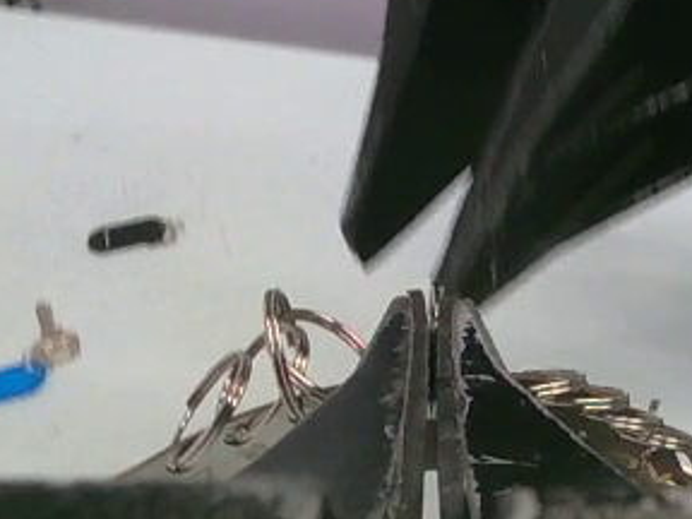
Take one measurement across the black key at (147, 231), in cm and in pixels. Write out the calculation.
True size: about 5.9 cm
Edge pixels: (86, 239), (182, 227)
Size in pixels = sqrt((182 - 86)^2 + (239 - 227)^2) = 97 px
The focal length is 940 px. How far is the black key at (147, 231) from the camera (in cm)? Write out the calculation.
Distance = focal length * true size / size in pixels = 940 * 5.9 / 97 = 57.2 cm
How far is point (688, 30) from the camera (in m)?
0.194
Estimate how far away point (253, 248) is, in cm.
58.9
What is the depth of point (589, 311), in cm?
55.0
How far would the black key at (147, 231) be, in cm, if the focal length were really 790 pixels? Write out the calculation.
Distance = focal length * true size / size in pixels = 790 * 5.9 / 97 = 48.1 cm
